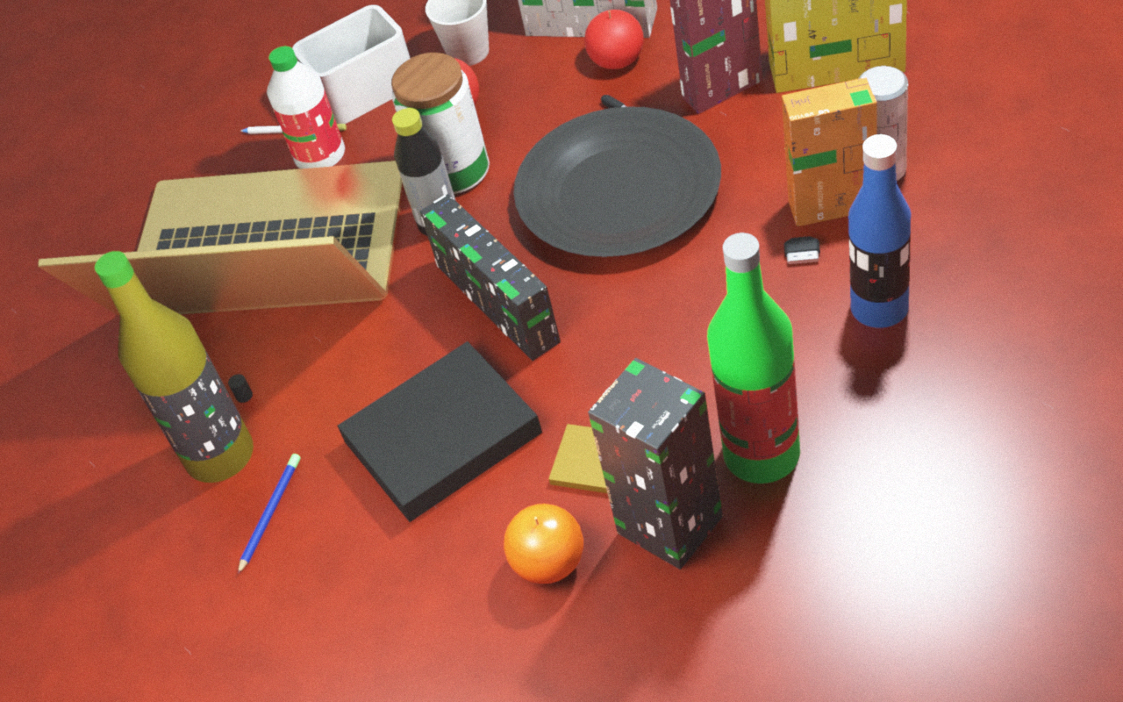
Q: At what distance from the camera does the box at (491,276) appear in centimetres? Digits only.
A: 162
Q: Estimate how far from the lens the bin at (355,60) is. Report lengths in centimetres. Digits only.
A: 189
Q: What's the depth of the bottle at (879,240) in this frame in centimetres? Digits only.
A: 151
